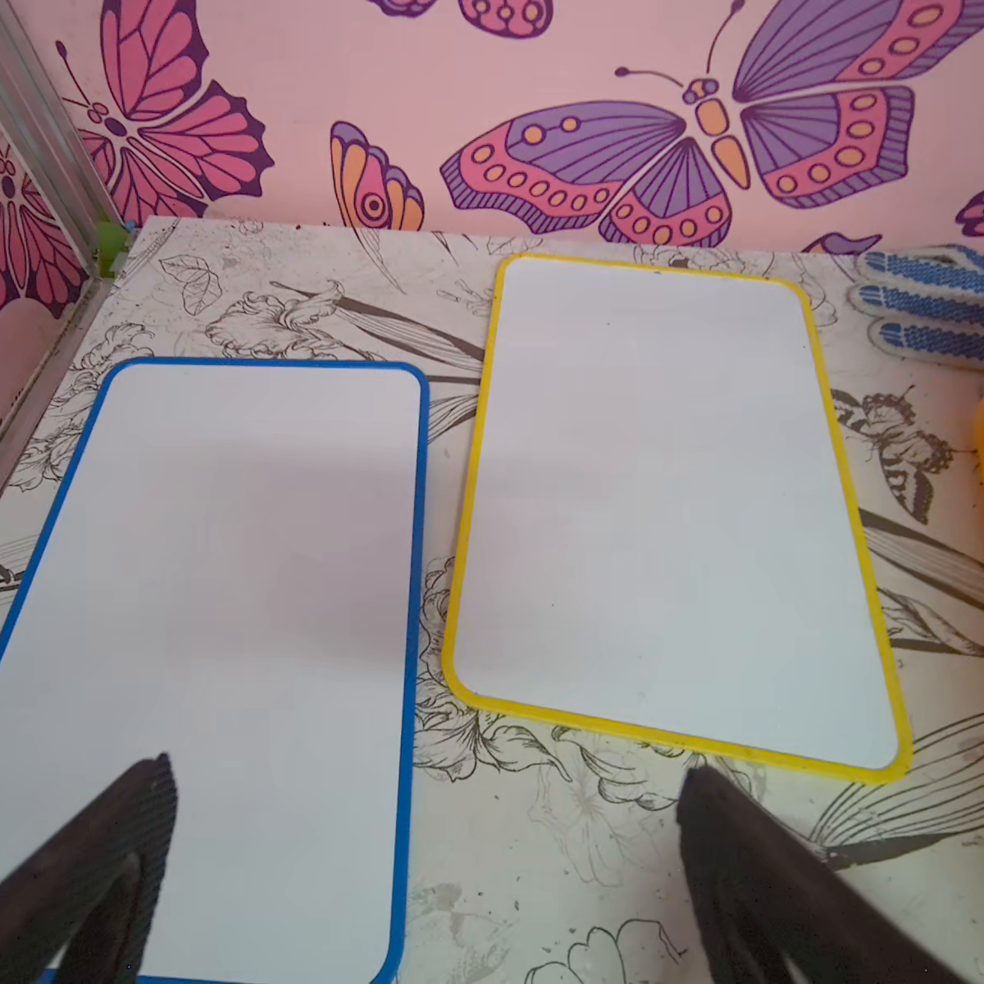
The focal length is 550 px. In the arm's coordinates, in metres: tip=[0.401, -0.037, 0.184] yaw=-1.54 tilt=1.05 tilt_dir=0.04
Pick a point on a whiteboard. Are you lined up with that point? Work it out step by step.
Whiteboard: pixel (210, 633)
Going straight down, the gripper lands at: (432, 839)
Offset right in the image ≈ -0.113 m
Offset up in the image ≈ 0.086 m
Image right, in the arm's axes = (cos(yaw), sin(yaw)) = (cos(-1.54), sin(-1.54)) = (0.031, -1.000)
Image up, in the arm's axes = (-sin(yaw), cos(yaw)) = (1.000, 0.031)
Move = offset right × image right + offset up × image up = -0.113 × (0.031, -1.000) + 0.086 × (1.000, 0.031) = (0.082, 0.116) m
New position = tip + move = (0.401, -0.037) + (0.082, 0.116) = (0.483, 0.079) m
Distance to move = √(0.082² + 0.116²) = 0.142 m
Lined up (within 0.02 m)? 0.142 ≥ 0.02, so no
